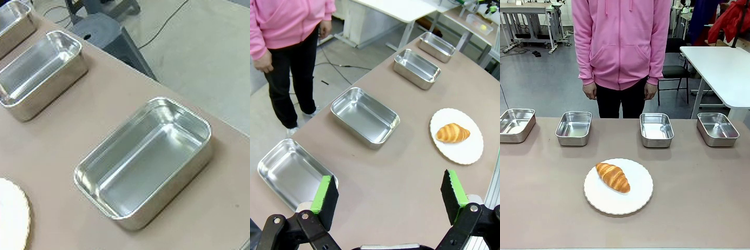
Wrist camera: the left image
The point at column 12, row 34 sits 95.5 cm from the camera.
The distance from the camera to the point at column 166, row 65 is 216.9 cm.
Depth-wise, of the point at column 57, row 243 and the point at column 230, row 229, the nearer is the point at column 230, row 229.
